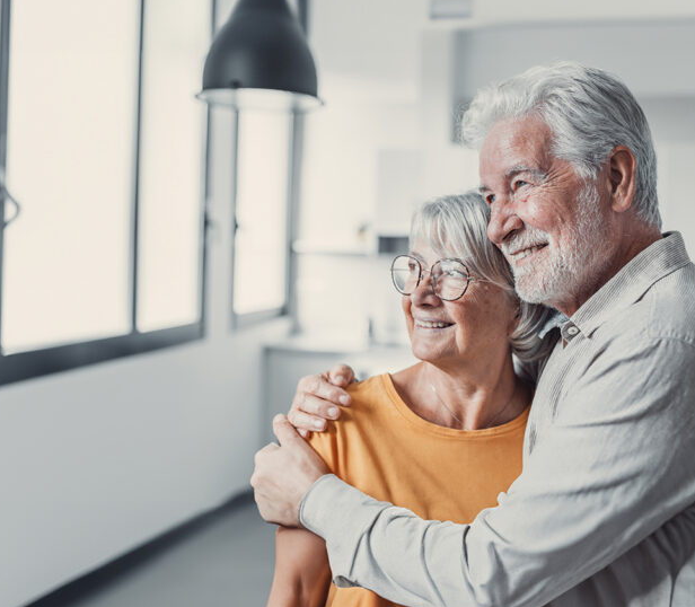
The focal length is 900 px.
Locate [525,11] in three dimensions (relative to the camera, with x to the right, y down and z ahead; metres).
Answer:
(1.01, -1.66, 5.04)

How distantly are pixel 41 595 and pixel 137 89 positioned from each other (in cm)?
212

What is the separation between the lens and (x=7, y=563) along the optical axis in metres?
3.17

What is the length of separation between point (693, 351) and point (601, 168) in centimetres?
27

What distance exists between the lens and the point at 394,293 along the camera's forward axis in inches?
214

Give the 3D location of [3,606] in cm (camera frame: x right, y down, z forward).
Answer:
(-120, 105, 316)

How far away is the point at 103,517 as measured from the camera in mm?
3755

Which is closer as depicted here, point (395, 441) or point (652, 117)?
point (395, 441)

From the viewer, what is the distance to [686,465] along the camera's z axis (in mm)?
982

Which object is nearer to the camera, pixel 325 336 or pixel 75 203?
pixel 75 203

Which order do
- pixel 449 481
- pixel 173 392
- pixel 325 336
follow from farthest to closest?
pixel 325 336, pixel 173 392, pixel 449 481

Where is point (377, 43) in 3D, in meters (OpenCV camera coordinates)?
(0.18, -1.60, 5.48)

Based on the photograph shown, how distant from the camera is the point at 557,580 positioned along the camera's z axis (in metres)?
1.01

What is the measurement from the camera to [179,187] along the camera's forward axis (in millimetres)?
4522

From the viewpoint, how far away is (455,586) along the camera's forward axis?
1.04 m

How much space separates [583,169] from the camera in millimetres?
1134

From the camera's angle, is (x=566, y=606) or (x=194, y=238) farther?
(x=194, y=238)

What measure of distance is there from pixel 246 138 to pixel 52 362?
2.31 meters

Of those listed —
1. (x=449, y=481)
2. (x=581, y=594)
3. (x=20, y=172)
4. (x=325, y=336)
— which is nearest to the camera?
(x=581, y=594)

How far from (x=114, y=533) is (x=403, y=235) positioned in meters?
2.36

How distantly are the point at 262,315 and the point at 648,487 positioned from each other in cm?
447

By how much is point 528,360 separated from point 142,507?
115 inches

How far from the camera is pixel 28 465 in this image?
3245 mm
